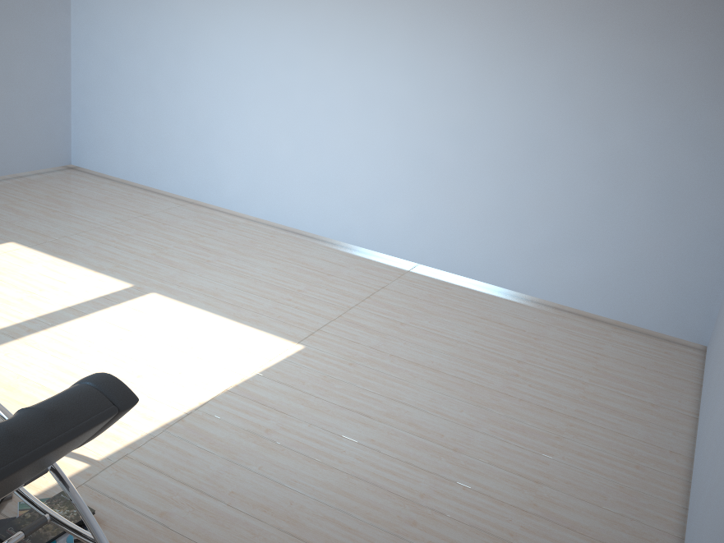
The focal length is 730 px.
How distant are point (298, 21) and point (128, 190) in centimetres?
247

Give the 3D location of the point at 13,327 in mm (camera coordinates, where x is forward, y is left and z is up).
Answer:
(4258, 2042, -328)

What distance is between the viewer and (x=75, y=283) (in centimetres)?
495

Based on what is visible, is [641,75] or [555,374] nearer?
[555,374]

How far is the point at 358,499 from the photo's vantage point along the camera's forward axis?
10.5 feet

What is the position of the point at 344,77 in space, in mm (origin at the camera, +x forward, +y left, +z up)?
(6018, 143, 1607)

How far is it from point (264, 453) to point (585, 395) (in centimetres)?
206

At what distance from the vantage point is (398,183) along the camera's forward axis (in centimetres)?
605

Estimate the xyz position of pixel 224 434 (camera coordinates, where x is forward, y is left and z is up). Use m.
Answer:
(3.54, 0.67, -0.79)

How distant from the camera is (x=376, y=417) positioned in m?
3.86

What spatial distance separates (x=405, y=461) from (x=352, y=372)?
0.87m

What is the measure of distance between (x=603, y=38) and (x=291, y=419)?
3406mm

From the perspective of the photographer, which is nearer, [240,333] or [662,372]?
[240,333]

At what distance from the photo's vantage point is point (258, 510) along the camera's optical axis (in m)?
3.06

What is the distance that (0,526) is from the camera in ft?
8.98

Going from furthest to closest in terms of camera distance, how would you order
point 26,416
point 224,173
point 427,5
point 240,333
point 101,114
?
point 101,114, point 224,173, point 427,5, point 240,333, point 26,416

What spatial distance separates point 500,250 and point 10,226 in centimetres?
392

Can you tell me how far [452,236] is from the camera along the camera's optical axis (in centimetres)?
596

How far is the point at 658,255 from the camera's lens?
208 inches

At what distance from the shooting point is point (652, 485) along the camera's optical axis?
362 cm

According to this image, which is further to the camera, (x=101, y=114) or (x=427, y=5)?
(x=101, y=114)

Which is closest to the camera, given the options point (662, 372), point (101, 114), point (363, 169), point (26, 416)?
point (26, 416)

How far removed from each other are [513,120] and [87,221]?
3.62 meters
